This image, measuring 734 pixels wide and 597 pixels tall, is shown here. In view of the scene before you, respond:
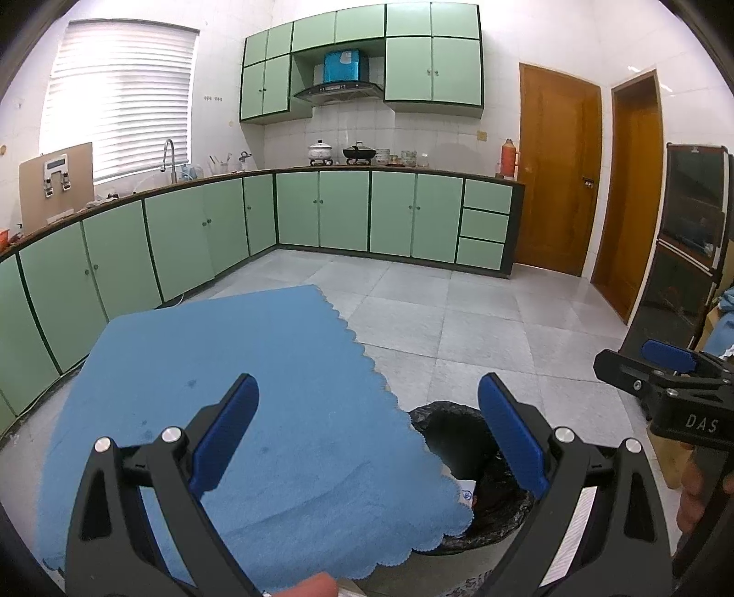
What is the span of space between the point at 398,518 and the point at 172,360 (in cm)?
41.3

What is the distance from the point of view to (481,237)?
6.595 feet

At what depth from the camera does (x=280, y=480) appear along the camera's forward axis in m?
0.233

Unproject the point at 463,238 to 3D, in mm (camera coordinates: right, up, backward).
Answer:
(724, 485, -2063)

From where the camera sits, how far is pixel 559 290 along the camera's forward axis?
1.951m

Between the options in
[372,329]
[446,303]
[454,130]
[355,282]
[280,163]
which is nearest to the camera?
[372,329]

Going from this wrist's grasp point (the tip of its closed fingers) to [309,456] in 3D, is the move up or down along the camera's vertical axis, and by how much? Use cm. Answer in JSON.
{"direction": "down", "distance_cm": 13.1}

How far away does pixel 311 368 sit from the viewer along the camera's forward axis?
39.3 centimetres

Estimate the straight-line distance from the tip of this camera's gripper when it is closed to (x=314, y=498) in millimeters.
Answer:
184

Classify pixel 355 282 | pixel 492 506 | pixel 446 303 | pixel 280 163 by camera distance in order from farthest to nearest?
pixel 280 163 > pixel 355 282 > pixel 446 303 > pixel 492 506

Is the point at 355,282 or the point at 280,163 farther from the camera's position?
the point at 280,163

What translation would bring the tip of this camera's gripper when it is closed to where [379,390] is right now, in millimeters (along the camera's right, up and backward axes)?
(12, -81, -226)

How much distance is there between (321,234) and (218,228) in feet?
3.047

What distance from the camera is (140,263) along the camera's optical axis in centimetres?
124.0

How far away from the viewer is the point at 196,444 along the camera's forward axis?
65 millimetres

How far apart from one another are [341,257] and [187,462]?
238.1 centimetres

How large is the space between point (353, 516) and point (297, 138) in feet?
10.475

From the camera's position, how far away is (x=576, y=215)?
2080 mm

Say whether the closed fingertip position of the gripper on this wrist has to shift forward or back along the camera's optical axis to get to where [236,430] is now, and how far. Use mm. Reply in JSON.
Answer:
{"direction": "back", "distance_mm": 44}

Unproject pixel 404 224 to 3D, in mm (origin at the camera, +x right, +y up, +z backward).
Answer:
(277, 606, -2170)

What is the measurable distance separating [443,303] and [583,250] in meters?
1.834

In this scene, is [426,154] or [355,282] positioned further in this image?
[426,154]

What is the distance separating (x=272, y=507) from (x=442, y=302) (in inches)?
63.54

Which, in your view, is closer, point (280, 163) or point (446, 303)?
point (446, 303)

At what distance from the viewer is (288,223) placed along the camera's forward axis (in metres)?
2.491

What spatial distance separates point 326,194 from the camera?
2.255 m

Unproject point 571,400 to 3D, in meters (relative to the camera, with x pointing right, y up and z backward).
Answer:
(0.870, -0.428, -0.932)
